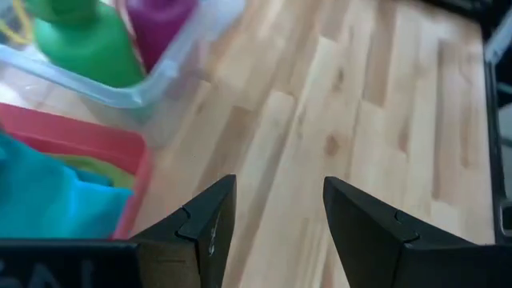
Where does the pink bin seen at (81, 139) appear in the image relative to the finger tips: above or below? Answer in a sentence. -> In the image, the pink bin seen at (81, 139) is above the finger tips.
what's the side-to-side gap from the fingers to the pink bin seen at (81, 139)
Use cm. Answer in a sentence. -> The lateral move that lines the hand up with the pink bin seen at (81, 139) is 21.0cm left.
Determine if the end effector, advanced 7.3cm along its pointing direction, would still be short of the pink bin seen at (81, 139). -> yes
